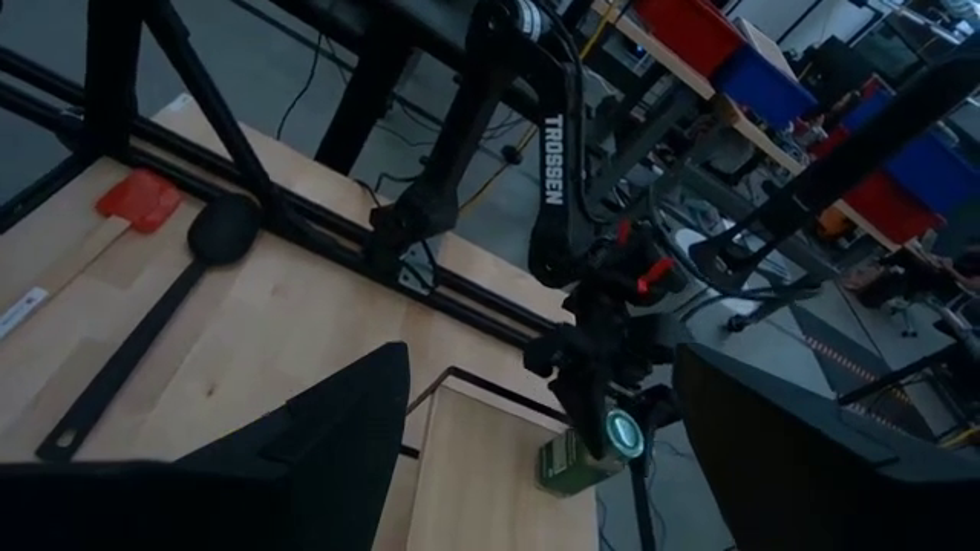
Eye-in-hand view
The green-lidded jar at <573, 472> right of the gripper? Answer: Yes.
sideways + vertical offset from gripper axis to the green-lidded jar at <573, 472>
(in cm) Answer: You'd move 5.9 cm right and 26.7 cm down.
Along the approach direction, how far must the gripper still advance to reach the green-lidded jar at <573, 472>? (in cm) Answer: About 26.4 cm along the axis.
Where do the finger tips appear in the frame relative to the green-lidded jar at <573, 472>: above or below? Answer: In the frame, the finger tips are above the green-lidded jar at <573, 472>.
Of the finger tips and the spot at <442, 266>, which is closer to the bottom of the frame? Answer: The finger tips are nearer the bottom of the frame than the spot at <442, 266>.
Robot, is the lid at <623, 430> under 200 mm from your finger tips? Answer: No.
